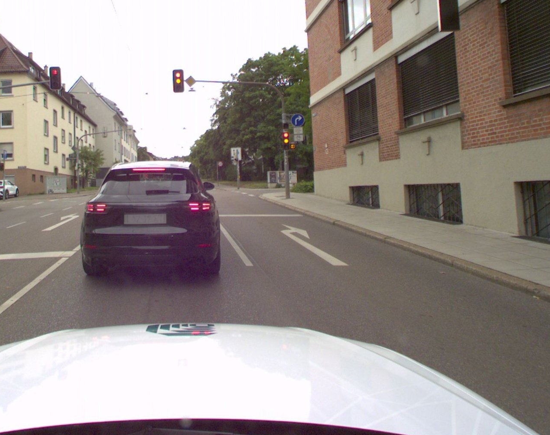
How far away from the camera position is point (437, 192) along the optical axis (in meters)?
11.8

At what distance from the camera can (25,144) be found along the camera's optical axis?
32.8 meters

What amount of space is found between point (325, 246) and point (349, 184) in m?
8.51

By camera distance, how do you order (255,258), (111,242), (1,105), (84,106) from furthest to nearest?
(84,106)
(1,105)
(255,258)
(111,242)

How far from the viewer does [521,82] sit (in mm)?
9100

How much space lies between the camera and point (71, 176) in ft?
134

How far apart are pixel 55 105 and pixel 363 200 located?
3860 cm

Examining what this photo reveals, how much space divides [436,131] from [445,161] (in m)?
0.81

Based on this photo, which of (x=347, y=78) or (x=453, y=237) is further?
(x=347, y=78)

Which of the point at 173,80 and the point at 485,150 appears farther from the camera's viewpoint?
the point at 173,80

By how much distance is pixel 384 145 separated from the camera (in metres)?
14.1

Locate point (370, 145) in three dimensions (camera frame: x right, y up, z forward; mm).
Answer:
(2986, 2436, 14924)

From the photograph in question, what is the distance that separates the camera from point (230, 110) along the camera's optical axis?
49.8 metres

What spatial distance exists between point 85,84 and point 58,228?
61.0 metres

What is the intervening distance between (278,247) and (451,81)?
20.2ft

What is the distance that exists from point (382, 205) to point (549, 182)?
19.1 ft

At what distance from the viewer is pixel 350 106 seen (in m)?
16.6

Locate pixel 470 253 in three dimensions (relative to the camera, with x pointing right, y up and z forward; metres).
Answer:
(2.97, -0.50, 7.79)

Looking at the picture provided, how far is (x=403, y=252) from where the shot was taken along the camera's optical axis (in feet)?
27.4

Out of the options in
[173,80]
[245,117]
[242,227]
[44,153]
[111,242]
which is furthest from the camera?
[245,117]

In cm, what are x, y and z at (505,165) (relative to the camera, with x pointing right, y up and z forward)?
(432, 108, 947)

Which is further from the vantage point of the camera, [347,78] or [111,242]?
[347,78]

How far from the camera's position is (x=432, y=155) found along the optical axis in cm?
1170
